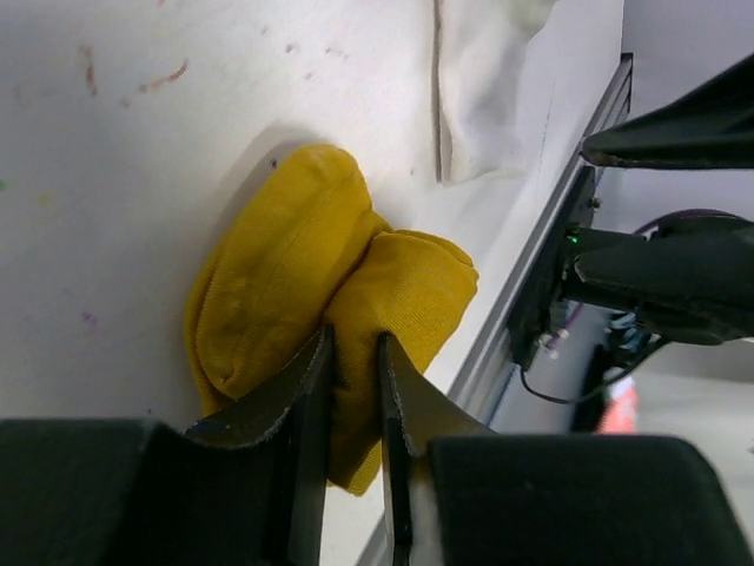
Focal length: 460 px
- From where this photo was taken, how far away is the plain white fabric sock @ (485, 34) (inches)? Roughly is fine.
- 8 inches
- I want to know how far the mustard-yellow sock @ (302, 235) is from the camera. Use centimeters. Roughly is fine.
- 13 centimeters
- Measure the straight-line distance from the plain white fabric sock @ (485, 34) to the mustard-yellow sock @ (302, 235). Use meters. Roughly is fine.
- 0.15 meters
